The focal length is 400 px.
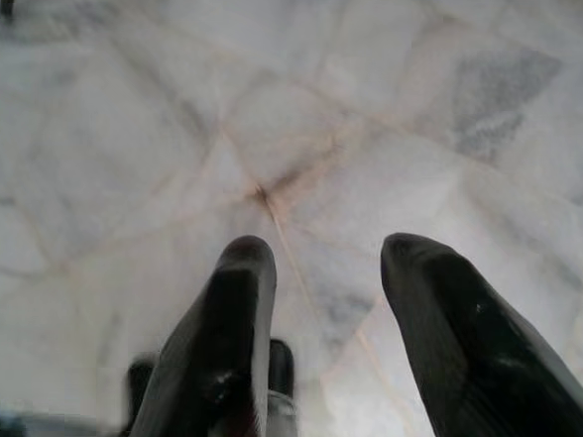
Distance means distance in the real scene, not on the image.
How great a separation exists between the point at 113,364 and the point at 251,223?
1.067 feet

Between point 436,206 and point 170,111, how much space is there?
0.528 metres

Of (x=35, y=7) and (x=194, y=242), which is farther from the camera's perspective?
(x=35, y=7)

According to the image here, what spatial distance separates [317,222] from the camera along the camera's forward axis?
2.276 ft

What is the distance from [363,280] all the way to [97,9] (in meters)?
0.805

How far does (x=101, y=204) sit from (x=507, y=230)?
71.8cm

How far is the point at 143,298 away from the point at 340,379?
0.353 metres

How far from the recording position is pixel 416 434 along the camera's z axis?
0.618 m

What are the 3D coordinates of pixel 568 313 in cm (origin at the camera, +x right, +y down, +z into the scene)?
(45.2, 15.5, 65.3)

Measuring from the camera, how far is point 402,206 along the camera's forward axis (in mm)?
697

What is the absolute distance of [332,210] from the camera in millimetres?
698

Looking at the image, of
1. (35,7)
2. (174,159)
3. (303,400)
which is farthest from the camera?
(35,7)

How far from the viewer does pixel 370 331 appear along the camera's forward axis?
653mm

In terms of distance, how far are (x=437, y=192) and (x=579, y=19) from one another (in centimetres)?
51.5

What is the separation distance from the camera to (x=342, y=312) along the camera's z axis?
0.660m

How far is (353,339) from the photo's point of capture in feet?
2.133

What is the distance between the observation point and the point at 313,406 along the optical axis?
629mm

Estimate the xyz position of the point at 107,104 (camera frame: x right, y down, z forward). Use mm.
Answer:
(-376, -233, 807)

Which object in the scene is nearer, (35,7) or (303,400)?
(303,400)

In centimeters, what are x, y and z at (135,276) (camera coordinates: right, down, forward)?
(-26.9, 10.1, 68.0)

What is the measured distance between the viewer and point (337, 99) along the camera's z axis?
0.751 meters

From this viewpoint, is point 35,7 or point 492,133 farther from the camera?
point 35,7

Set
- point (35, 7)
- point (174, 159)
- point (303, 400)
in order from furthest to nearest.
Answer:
point (35, 7), point (174, 159), point (303, 400)
